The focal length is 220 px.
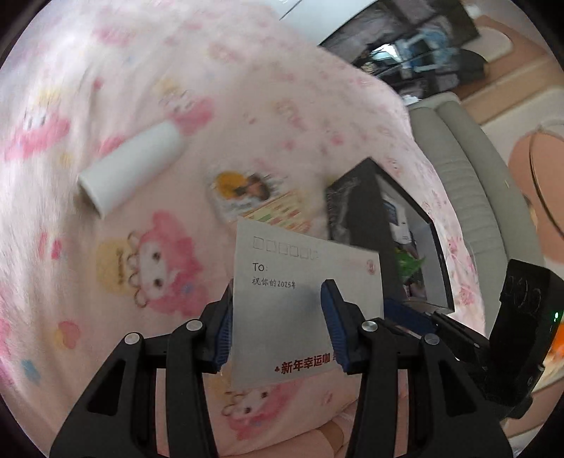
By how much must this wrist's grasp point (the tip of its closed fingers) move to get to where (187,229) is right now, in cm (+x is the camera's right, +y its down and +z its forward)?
(-8.2, -3.5, 4.9)

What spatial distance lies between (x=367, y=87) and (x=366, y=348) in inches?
45.61

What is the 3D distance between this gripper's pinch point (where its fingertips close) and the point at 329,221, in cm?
22.3

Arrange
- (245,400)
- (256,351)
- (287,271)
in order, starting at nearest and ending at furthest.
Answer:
(256,351), (287,271), (245,400)

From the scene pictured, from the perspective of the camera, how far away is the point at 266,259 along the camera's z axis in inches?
4.46

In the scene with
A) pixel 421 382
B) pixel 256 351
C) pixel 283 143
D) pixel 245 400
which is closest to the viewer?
pixel 421 382

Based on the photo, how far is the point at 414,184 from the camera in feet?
2.06

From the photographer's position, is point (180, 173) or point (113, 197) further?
point (180, 173)

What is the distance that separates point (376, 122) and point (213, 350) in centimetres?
90.6

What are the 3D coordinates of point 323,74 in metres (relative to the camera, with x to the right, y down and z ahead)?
(0.162, -0.599, 0.667)

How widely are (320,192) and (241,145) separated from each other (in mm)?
152

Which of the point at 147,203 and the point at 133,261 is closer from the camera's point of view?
the point at 133,261

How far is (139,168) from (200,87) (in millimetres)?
188

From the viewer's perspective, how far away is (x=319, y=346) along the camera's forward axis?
0.12m

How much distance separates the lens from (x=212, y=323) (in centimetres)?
8.0

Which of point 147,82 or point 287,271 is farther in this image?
point 147,82

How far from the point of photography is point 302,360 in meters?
0.11

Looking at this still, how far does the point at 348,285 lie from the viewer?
0.15 m

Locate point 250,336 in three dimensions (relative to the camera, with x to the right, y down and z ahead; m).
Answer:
(-0.015, 0.052, 0.096)

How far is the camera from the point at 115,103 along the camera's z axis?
0.15 metres

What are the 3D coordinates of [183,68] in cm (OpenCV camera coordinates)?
(-14.6, -24.2, 23.5)

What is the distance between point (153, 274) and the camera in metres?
0.15

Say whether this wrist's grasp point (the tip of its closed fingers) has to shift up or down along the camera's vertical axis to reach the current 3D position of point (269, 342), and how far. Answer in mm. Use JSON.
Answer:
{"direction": "down", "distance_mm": 23}

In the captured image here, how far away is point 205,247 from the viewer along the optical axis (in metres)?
0.18

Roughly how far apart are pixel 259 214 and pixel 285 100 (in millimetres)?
279

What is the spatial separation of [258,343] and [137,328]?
0.10 meters

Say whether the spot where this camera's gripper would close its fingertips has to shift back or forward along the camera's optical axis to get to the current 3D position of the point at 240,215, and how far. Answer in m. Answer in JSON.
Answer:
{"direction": "forward", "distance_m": 0.091}
